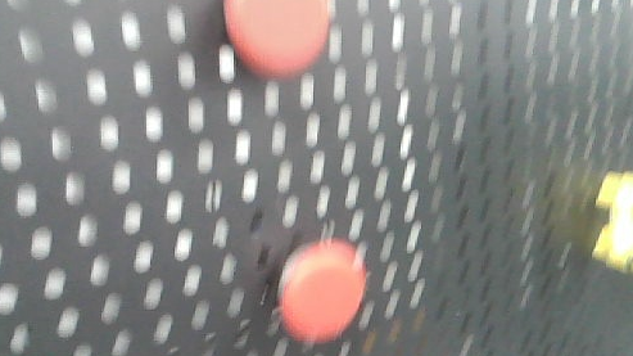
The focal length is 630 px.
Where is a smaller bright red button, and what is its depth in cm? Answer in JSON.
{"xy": [322, 288], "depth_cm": 25.8}
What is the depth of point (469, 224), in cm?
32.3
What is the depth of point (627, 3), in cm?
33.8
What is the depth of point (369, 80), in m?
0.267
